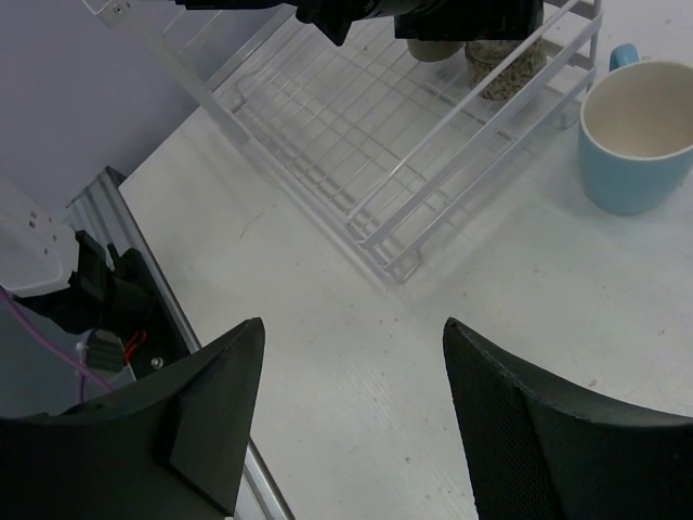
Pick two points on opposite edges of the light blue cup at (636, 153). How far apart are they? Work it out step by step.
True span ≈ 12.5 cm
Edges: (636, 49), (636, 213)
Span in the image = 213 - 49 = 164 px
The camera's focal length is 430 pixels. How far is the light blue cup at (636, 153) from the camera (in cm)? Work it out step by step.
Distance from the camera = focal length × true span / span in the image = 430 × 12.5 / 164 = 32.8 cm
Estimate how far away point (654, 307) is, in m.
0.331
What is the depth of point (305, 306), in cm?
45.6
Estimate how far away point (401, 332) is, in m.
0.405
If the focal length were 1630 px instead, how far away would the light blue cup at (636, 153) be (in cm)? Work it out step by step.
Distance from the camera = focal length × true span / span in the image = 1630 × 12.5 / 164 = 124.2 cm
